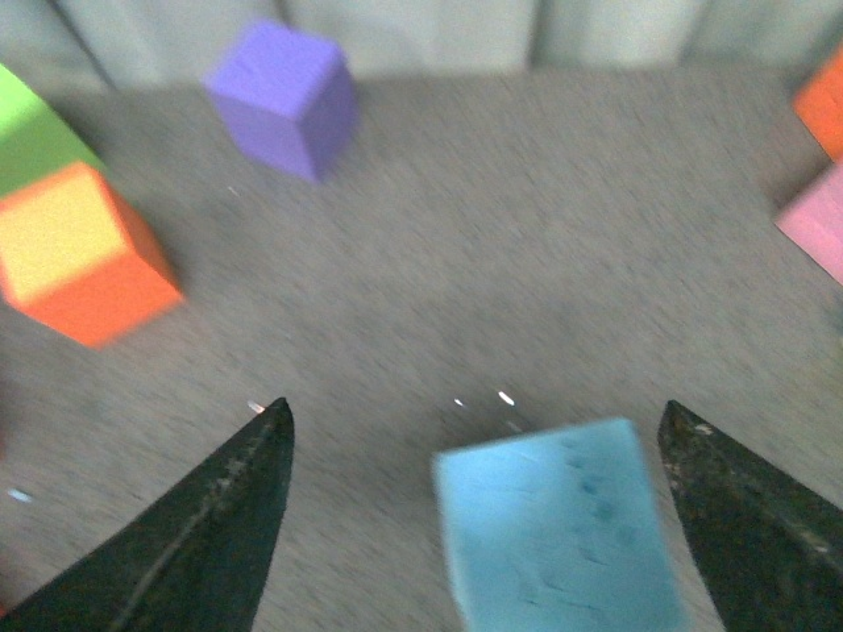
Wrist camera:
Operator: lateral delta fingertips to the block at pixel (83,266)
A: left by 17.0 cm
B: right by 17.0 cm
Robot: A
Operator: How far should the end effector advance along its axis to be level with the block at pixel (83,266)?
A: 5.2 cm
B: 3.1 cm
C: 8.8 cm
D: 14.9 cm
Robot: D
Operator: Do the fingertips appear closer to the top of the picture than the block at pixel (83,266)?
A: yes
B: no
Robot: B
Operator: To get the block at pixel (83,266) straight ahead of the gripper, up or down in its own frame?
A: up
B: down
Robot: B
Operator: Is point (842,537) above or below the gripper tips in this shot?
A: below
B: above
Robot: A
